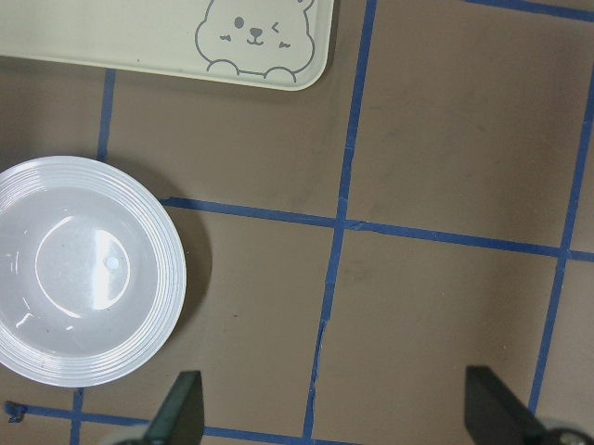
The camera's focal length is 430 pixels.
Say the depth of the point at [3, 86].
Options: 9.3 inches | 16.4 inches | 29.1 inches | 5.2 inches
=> 16.4 inches
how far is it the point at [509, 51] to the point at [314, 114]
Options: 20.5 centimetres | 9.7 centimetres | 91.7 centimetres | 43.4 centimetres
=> 20.5 centimetres
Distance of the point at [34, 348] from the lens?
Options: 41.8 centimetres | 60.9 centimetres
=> 41.8 centimetres
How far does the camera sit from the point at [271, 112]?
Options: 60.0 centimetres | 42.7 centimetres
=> 42.7 centimetres
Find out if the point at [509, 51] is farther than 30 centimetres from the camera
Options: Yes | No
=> Yes
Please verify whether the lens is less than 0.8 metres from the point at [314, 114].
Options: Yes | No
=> Yes
